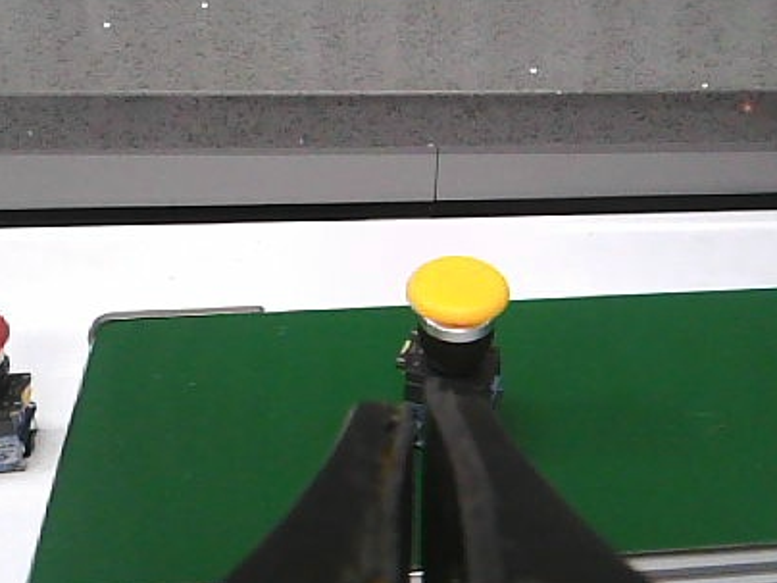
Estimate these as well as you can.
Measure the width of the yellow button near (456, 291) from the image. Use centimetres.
Maybe 3.8 cm.
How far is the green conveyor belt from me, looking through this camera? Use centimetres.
Maybe 39.8 cm.
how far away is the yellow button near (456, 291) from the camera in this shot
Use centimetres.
The yellow button near (456, 291) sits about 35.3 cm away.
